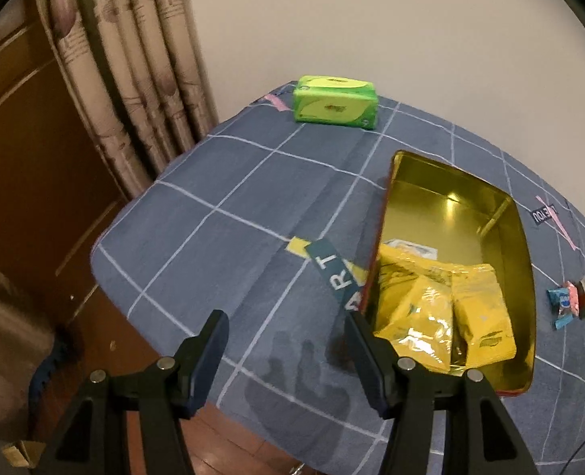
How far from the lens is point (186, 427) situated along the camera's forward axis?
0.513m

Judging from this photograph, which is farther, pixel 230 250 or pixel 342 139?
pixel 342 139

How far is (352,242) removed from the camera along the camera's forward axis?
0.793 feet

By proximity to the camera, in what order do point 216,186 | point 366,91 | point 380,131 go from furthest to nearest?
point 380,131, point 366,91, point 216,186

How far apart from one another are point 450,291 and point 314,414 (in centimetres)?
14.2

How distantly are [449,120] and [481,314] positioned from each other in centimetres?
45.0

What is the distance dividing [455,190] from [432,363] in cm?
22.6

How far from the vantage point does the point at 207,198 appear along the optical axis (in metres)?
0.288

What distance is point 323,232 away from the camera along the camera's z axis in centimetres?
25.0

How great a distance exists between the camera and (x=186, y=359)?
0.234ft

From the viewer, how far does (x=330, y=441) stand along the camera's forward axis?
13.7 cm

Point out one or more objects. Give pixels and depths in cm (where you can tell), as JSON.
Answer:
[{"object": "desk", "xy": [249, 197], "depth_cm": 28.4}, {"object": "tin", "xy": [525, 253]}]

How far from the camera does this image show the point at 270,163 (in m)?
0.321

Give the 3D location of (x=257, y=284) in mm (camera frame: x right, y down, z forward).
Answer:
(-31, 43, 219)

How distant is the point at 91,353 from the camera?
24.28 inches

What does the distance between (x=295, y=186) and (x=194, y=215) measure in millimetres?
125

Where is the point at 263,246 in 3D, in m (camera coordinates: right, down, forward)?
(-0.029, 0.009, 0.244)

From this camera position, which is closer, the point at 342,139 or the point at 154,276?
the point at 154,276
